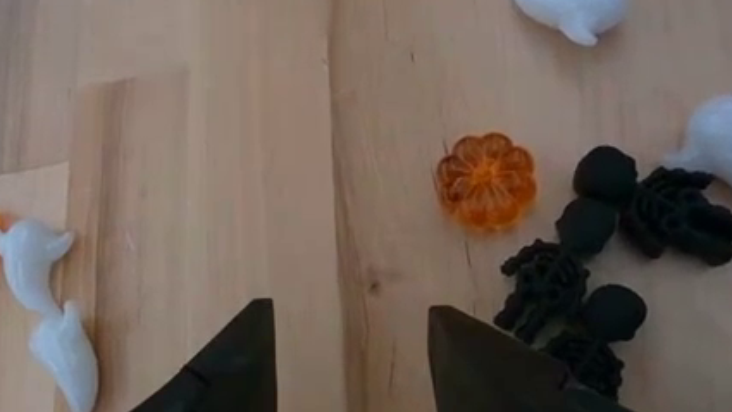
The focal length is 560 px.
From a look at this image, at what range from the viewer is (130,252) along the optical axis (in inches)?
6.50

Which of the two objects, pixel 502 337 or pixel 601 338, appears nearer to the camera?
pixel 502 337

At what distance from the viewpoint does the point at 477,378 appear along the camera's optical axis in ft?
0.276

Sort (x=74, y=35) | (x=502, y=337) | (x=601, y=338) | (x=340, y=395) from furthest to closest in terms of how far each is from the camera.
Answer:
(x=74, y=35), (x=340, y=395), (x=601, y=338), (x=502, y=337)

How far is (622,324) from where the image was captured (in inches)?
4.57

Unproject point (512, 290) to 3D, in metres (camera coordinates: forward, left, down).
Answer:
(0.133, -0.034, 0.020)

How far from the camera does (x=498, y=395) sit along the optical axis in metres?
0.078

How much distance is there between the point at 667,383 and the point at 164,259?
0.433 feet

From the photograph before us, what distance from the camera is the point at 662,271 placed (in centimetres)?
12.5

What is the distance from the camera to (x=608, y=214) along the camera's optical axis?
0.400 feet

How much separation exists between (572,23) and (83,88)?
0.504ft

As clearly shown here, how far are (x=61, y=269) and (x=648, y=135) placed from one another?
6.70 inches

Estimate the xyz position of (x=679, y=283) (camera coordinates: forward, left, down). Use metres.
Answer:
(0.124, -0.068, 0.017)

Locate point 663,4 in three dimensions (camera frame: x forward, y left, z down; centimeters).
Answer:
(14.1, -7.1, -4.8)

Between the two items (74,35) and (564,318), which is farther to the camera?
(74,35)

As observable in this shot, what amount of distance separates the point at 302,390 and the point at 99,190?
0.093 meters

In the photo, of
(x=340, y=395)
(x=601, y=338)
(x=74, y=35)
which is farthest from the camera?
(x=74, y=35)

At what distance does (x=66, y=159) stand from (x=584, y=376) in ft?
0.549

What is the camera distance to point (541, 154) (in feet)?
0.457

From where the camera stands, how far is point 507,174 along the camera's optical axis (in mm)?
132

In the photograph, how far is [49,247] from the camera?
167mm

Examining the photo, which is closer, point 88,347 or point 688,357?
point 688,357
